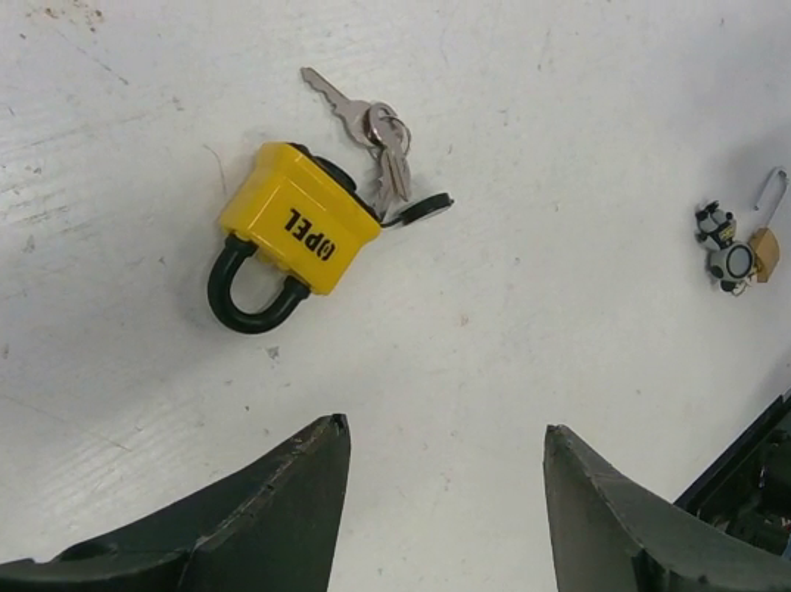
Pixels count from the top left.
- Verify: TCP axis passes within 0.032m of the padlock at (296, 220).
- no
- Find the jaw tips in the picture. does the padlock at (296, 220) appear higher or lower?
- higher
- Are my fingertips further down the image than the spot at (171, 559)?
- no
